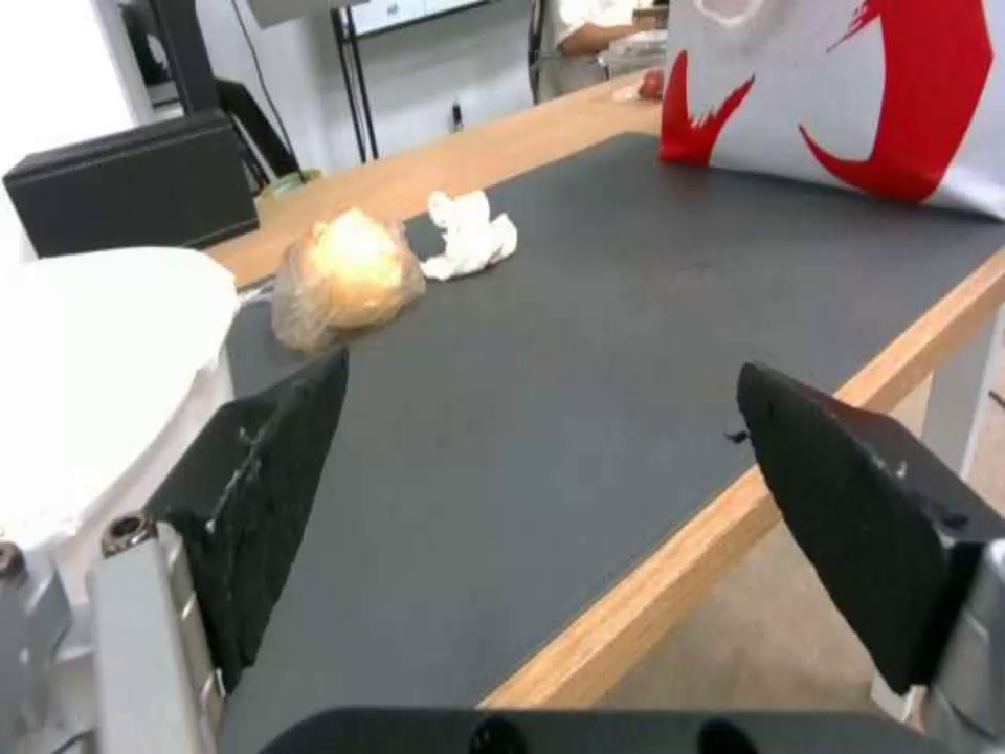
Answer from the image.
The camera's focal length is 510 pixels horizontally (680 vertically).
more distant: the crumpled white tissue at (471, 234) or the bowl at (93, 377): the crumpled white tissue
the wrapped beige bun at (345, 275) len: 3.9 inches
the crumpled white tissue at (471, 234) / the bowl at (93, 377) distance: 9.9 inches
